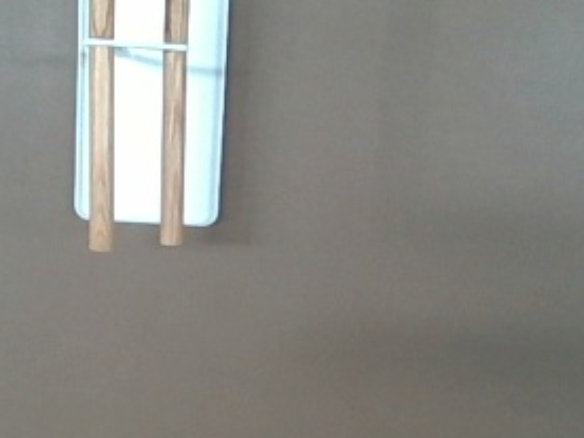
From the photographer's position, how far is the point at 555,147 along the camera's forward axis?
0.61m

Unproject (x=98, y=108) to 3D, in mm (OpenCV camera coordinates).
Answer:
(-113, -63, 472)

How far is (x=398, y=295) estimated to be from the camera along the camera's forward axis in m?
0.62

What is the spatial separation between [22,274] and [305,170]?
227 mm

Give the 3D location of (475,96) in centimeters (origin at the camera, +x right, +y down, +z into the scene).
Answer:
(13.0, -8.7, 60.6)

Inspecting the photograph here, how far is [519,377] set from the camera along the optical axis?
634 millimetres

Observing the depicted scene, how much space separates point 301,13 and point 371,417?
1.005 ft

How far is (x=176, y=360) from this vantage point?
0.62 meters

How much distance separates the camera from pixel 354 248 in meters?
0.61

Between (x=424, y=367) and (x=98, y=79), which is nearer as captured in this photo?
(x=98, y=79)

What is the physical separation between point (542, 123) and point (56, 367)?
1.327ft

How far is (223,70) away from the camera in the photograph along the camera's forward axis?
0.58 m

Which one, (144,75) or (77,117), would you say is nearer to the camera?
(144,75)

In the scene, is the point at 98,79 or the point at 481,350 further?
the point at 481,350

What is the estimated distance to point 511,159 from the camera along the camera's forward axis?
61.4 centimetres

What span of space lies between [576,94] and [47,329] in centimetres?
42.6

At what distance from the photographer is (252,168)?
604mm

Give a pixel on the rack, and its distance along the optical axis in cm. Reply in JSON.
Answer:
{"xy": [153, 47], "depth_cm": 49.1}
